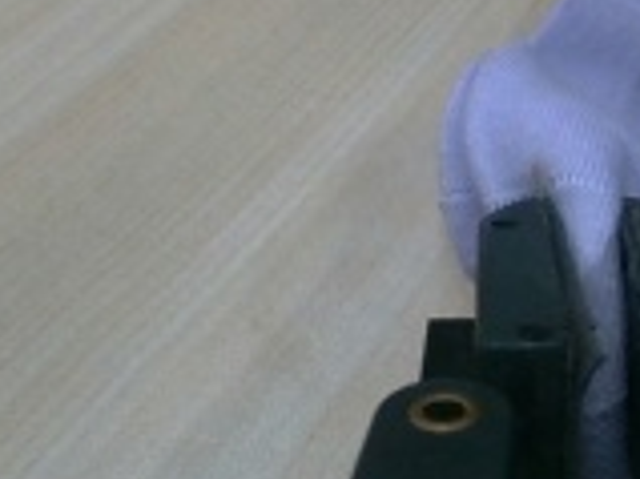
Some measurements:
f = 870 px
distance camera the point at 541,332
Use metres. ~0.076 metres
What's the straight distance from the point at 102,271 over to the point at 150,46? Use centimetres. ~5.4 centimetres
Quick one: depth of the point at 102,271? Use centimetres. ~16.6 centimetres
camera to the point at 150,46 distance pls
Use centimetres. ~19.3 centimetres
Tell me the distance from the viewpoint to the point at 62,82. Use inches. ~7.4 inches
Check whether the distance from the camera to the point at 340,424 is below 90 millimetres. no
